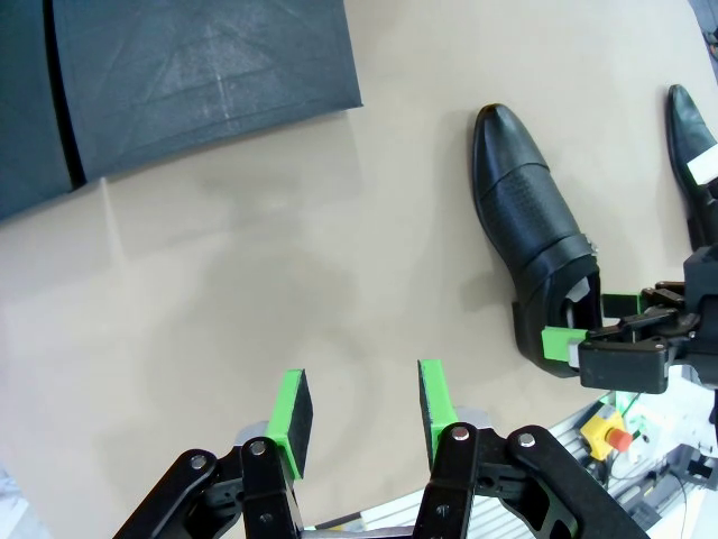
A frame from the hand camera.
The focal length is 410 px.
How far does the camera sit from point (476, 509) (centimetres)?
~61.0 centimetres
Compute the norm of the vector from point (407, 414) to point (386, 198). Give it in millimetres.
~215 millimetres
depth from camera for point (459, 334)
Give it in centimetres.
~39.9 centimetres
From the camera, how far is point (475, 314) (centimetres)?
~40.1 centimetres
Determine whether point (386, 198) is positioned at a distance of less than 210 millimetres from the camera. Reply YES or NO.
NO
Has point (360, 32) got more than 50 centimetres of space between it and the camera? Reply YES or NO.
NO
